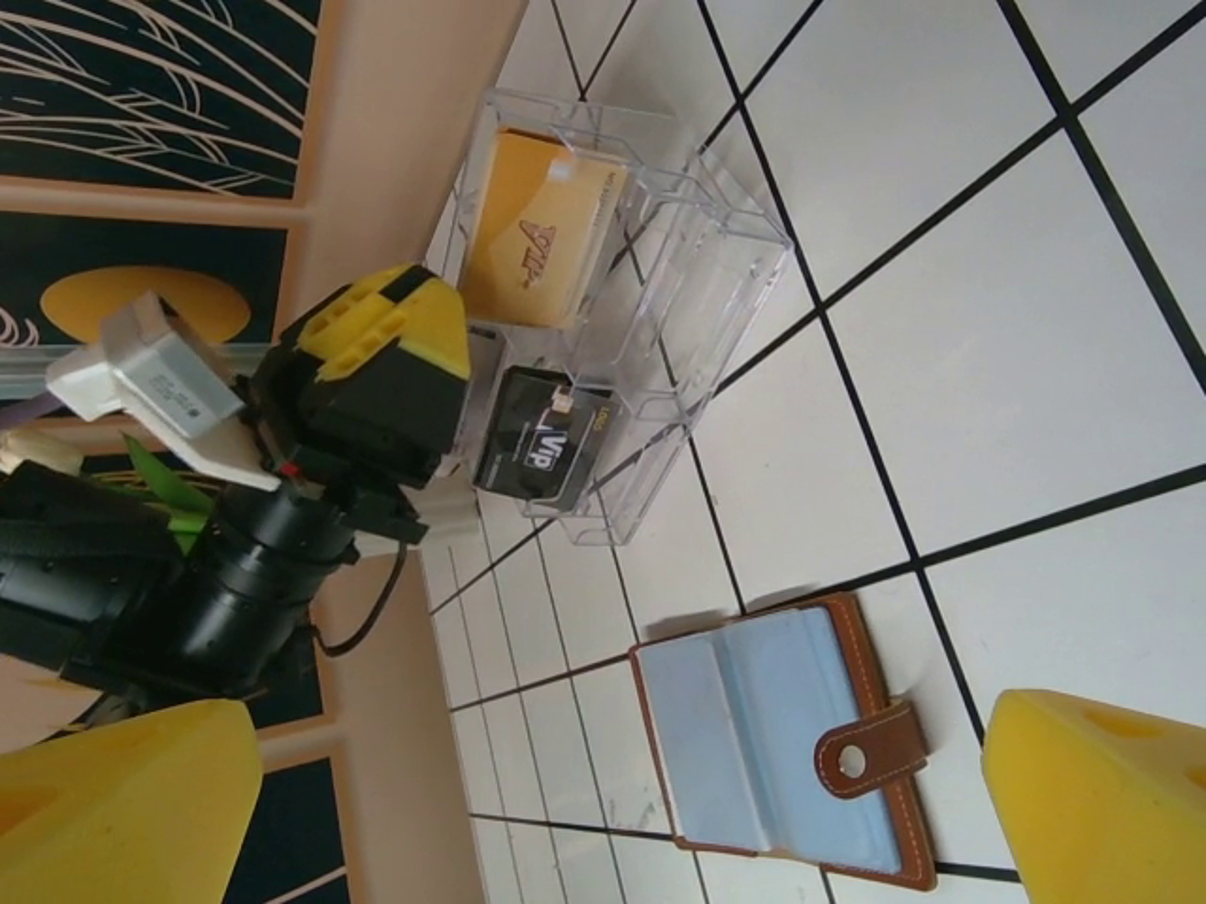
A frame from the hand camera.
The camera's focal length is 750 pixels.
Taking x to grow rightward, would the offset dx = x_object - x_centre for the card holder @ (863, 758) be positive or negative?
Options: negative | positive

positive

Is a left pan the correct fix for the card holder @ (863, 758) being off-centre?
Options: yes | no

no

